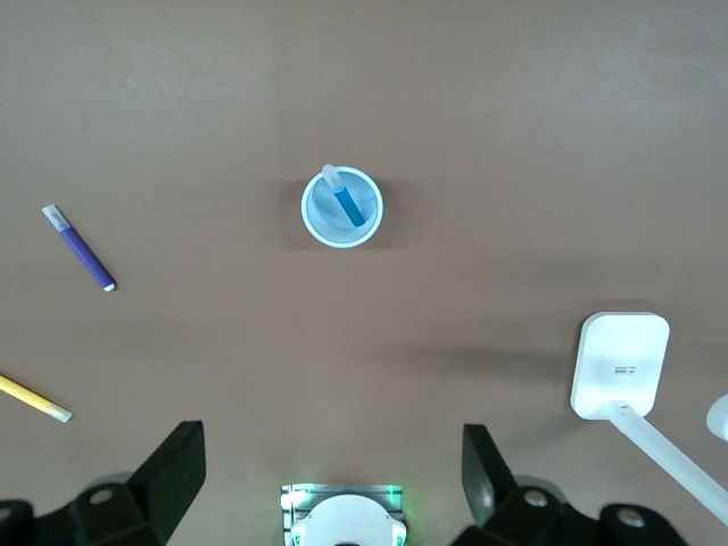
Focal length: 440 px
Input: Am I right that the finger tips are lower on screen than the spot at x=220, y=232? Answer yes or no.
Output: yes
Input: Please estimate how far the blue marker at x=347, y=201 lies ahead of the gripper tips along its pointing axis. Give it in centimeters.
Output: 37.5 centimeters
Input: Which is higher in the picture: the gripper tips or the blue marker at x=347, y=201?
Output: the blue marker at x=347, y=201
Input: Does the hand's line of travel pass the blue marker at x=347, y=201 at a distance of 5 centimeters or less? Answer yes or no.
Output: no
